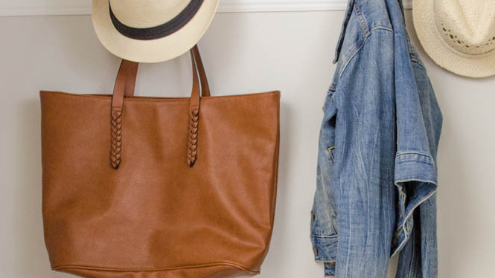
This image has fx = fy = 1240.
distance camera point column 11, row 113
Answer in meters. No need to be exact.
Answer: roughly 2.5m
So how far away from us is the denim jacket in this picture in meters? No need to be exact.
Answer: roughly 2.2m
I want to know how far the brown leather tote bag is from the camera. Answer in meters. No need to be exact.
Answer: roughly 2.3m
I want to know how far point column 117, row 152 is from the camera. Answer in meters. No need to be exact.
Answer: roughly 2.3m
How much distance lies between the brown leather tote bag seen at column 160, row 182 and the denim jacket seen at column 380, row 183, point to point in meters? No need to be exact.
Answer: roughly 0.4m
